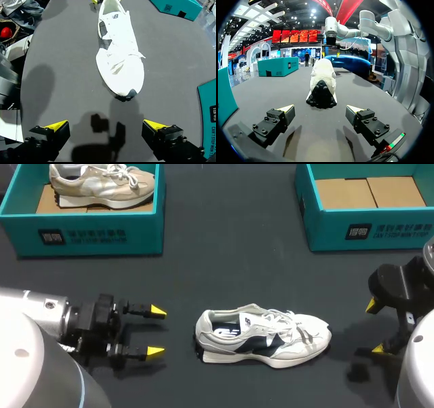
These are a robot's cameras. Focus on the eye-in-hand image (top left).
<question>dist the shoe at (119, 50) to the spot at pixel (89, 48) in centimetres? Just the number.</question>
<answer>11.8</answer>
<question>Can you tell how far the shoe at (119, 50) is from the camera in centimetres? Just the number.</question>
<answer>22.2</answer>
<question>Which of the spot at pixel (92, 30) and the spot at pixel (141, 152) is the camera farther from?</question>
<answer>spot at pixel (92, 30)</answer>
